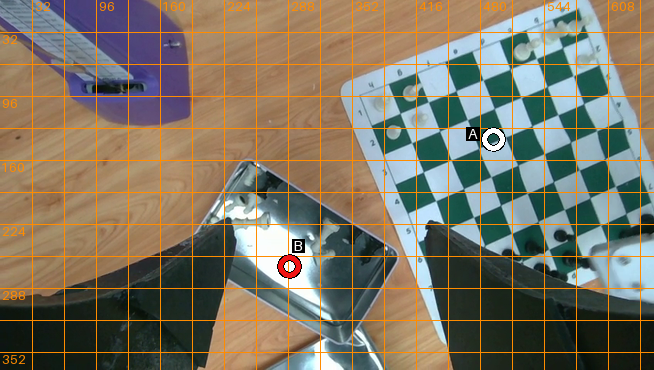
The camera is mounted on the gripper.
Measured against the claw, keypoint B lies left.
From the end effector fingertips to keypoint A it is 32.6 cm.
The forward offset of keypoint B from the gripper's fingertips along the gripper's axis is 9.0 cm.
